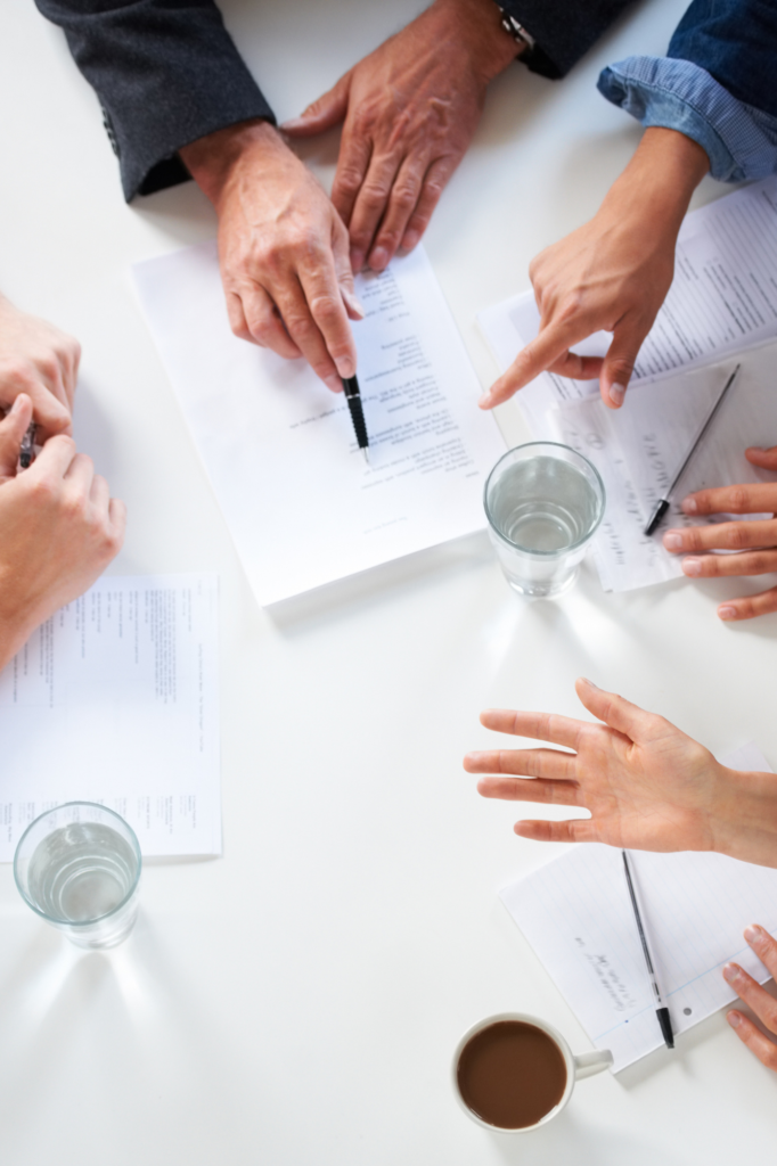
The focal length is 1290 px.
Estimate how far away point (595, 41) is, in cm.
107.5
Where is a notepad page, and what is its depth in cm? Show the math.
Position in the image: (311, 428)
Opposite edges: (133, 274), (483, 526)
Size in pixels = sqrt((483 - 133)**2 + (526 - 274)**2) = 431 px
Physical size ~ 33.9 cm
Distance = focal length * physical size / size in pixels = 1290 * 33.9 / 431 = 101.5 cm
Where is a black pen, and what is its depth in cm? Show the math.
Position in the image: (648, 962)
Opposite edges: (623, 851), (670, 1047)
Size in pixels = sqrt((670 - 623)**2 + (1047 - 851)**2) = 202 px
Physical size ~ 14.0 cm
Distance = focal length * physical size / size in pixels = 1290 * 14.0 / 202 = 89.4 cm
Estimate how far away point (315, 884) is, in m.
0.924
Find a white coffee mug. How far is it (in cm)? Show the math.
Position in the image: (564, 1049)
Opposite edges: (451, 1073), (612, 1062)
Size in pixels = sqrt((612 - 451)**2 + (1073 - 1062)**2) = 161 px
Physical size ~ 10.8 cm
Distance = focal length * physical size / size in pixels = 1290 * 10.8 / 161 = 86.5 cm
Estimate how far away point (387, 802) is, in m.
0.938
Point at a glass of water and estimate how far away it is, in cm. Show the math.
Position in the image: (542, 516)
Opposite edges: (537, 597), (547, 441)
Size in pixels = sqrt((547 - 537)**2 + (597 - 441)**2) = 156 px
Physical size ~ 11.7 cm
Distance = focal length * physical size / size in pixels = 1290 * 11.7 / 156 = 96.7 cm
